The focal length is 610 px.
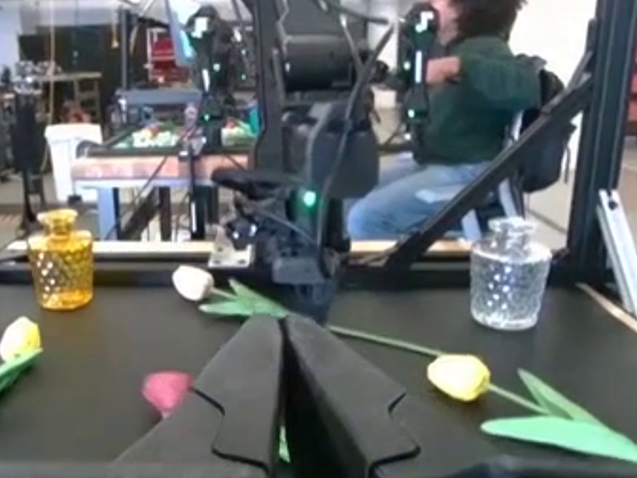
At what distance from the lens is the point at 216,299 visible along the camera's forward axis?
2.223ft

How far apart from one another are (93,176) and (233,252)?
1.105 m

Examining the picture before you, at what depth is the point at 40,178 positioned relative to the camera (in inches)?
174.97

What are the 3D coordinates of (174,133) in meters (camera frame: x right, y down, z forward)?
(-0.518, -0.379, 2.146)

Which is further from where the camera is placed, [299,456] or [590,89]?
[590,89]

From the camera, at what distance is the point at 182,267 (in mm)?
717

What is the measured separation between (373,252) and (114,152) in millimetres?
1237

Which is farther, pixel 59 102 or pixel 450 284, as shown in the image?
pixel 59 102

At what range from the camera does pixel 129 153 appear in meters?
1.772

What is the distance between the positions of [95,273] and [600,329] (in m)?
0.549

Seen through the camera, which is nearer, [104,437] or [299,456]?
[299,456]

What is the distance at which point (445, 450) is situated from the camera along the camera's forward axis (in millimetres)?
64

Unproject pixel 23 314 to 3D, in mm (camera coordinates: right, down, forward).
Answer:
(-317, 82, 620)

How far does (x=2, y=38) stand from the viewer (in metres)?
4.821

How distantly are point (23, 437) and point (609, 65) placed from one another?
67.5 centimetres

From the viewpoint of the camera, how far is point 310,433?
8.3 cm

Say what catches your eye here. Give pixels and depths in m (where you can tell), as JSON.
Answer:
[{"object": "cream tulip", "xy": [191, 280], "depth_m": 0.678}, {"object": "person", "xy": [471, 84]}]

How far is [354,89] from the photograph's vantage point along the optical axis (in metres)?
0.537
